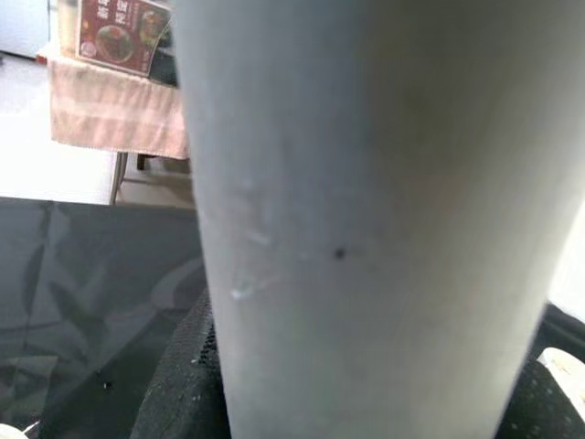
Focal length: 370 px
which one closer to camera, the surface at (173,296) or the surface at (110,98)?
surface at (173,296)
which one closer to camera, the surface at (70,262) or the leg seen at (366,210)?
leg seen at (366,210)
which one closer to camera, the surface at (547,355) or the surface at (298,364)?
surface at (298,364)
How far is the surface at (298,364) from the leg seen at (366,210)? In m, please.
0.027
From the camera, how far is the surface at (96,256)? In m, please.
0.348
